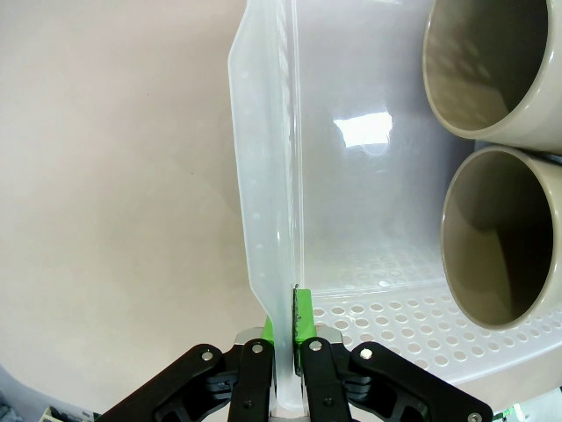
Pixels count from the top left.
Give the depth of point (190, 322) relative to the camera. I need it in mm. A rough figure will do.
The camera is 225 mm from point (190, 322).
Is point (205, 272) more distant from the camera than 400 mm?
no
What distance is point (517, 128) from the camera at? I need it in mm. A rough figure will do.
That's 93 mm.
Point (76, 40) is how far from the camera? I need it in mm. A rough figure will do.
It's 147 mm away.
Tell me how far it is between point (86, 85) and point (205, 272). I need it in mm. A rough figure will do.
I'd say 144 mm.
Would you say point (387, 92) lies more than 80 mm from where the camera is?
yes
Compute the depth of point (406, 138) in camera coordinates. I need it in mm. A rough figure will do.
About 171 mm.
